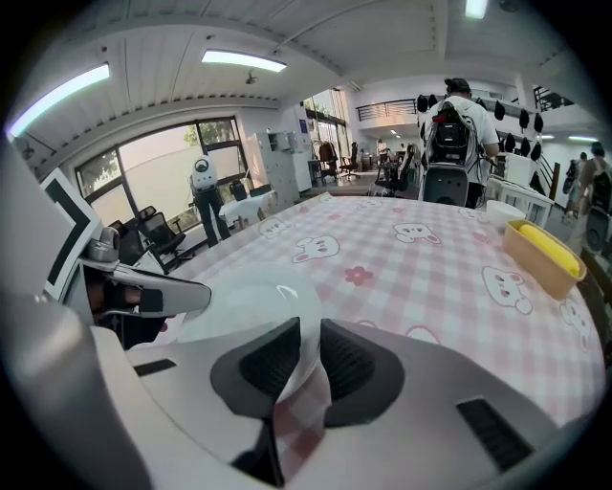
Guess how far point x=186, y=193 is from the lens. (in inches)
Roughly 92 in.
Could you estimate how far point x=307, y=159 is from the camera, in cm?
Roughly 371 cm.
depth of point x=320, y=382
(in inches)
Roughly 4 in.
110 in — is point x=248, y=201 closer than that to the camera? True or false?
True.
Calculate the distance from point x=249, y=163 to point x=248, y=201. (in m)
Roughly 2.47 m.
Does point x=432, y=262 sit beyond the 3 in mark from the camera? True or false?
True.
